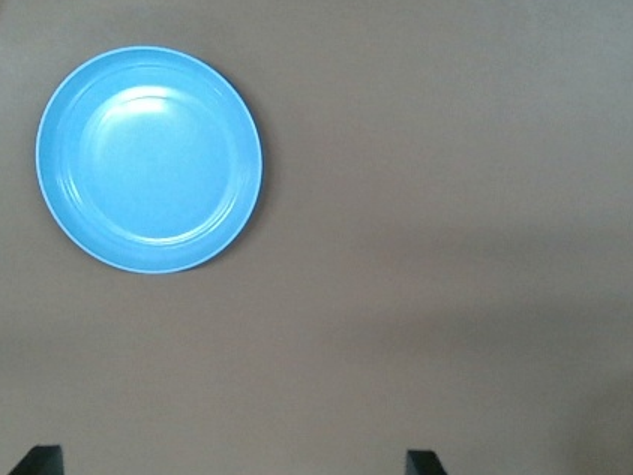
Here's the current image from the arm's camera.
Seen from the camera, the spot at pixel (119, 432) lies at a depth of 57.5 centimetres.
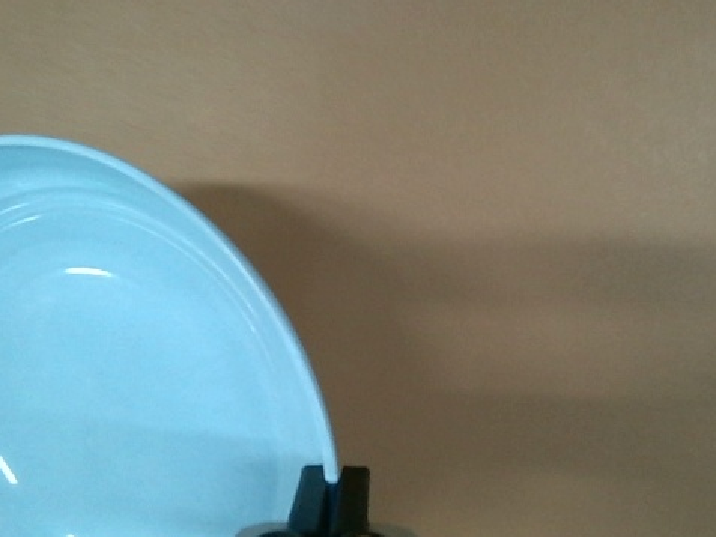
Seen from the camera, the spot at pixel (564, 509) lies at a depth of 26.9 centimetres.
